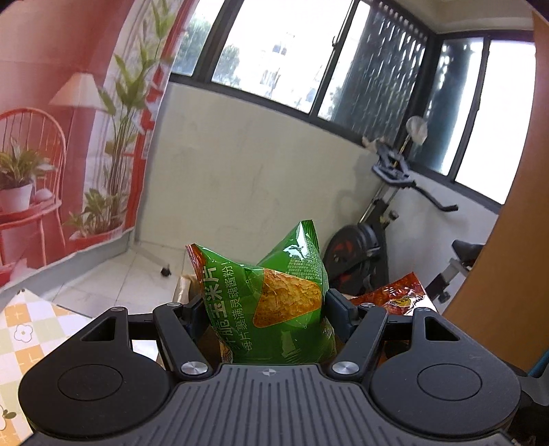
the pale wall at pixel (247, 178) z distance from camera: 4.5 ft
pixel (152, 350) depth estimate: 1.1 ft
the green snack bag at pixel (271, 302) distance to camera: 0.4 ft
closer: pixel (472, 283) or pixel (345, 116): pixel (472, 283)
